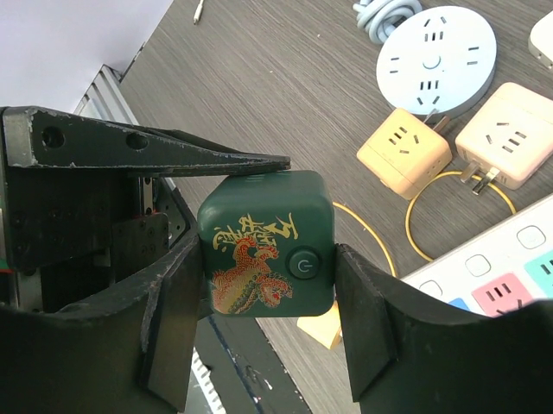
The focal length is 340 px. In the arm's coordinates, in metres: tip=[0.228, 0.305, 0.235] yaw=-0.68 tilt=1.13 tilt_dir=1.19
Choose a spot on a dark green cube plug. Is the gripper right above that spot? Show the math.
Dark green cube plug: pixel (263, 241)
Spot straight below the gripper: (271, 247)
Offset right in the picture ~ 0.003 m
Offset up in the picture ~ 0.001 m
Picture right, in the arm's axes = (cos(yaw), sin(yaw)) = (cos(-0.68), sin(-0.68)) = (0.778, -0.629)
Picture up, in the arm's axes = (-sin(yaw), cos(yaw)) = (0.629, 0.778)
Move = offset right * picture right + offset up * picture up = 0.003 * (0.778, -0.629) + 0.001 * (0.629, 0.778) = (0.003, -0.001) m
New position = tip + move = (0.228, 0.305) + (0.003, -0.001) = (0.231, 0.304) m
Distance to move = sqrt(0.003**2 + (-0.001)**2) = 0.003 m
Lined up (within 0.02 m)? 0.003 < 0.02, so yes
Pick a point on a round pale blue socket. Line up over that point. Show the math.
Round pale blue socket: pixel (435, 60)
Spot straight below the gripper: (271, 247)
Offset right in the picture ~ 0.057 m
Offset up in the picture ~ 0.174 m
Picture right, in the arm's axes = (cos(yaw), sin(yaw)) = (cos(-0.68), sin(-0.68)) = (0.778, -0.629)
Picture up, in the arm's axes = (-sin(yaw), cos(yaw)) = (0.629, 0.778)
Move = offset right * picture right + offset up * picture up = 0.057 * (0.778, -0.629) + 0.174 * (0.629, 0.778) = (0.154, 0.100) m
New position = tip + move = (0.228, 0.305) + (0.154, 0.100) = (0.382, 0.405) m
Distance to move = sqrt(0.154**2 + 0.100**2) = 0.184 m
Lined up to begin with (within 0.02 m)? 0.184 >= 0.02, so no
